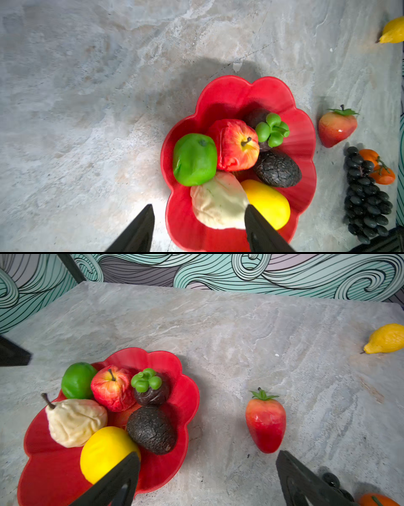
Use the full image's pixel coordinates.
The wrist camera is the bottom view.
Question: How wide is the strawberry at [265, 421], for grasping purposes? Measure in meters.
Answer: 0.05 m.

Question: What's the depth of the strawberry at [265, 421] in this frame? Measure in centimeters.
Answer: 20 cm.

